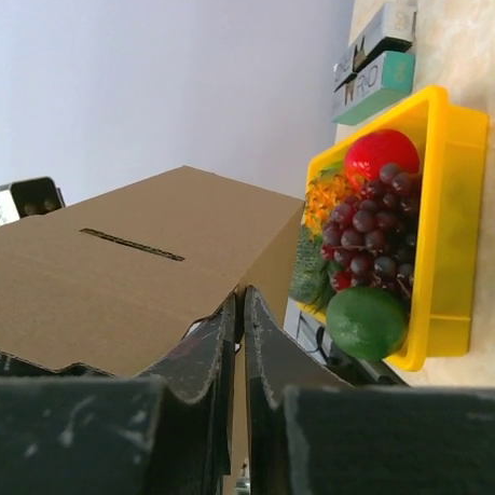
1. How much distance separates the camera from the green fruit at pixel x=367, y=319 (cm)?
The green fruit at pixel x=367, y=319 sits about 35.3 cm away.
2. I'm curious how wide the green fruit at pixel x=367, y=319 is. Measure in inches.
Maybe 2.7 in.
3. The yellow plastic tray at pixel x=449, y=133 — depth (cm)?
Approximately 35.8 cm.
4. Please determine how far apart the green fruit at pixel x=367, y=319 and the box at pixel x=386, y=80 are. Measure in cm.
I'd say 31.1 cm.
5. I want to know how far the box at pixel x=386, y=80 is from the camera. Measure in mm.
510 mm, roughly.
